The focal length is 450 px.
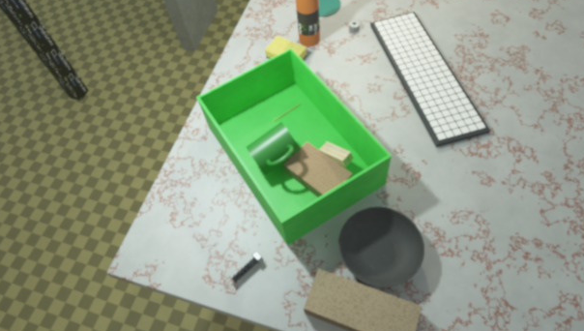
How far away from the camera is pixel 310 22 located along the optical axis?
117.7 centimetres

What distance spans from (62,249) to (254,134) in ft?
4.501

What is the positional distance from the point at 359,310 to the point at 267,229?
0.259 meters

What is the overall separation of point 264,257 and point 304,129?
337 millimetres

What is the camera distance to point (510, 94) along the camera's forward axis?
1.108m

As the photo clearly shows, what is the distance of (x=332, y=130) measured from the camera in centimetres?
109.2

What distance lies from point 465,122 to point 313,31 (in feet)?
1.503

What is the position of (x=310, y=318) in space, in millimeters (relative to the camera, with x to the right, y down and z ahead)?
(36, 296, 871)

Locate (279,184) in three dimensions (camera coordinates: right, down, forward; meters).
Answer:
(-0.028, 0.043, 1.026)

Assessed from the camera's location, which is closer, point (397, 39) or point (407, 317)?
point (407, 317)

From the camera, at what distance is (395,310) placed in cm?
82.9

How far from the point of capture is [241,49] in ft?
4.155

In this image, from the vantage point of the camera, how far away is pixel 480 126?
3.434 ft

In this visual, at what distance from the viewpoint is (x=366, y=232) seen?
3.108 ft

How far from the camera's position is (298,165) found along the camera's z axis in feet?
3.305

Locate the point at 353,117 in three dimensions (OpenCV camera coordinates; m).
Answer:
(0.131, -0.103, 0.962)

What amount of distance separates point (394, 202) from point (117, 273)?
0.617 m

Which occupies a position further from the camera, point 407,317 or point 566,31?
point 566,31

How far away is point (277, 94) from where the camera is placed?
3.824 feet

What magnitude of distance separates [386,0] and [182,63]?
1.518m
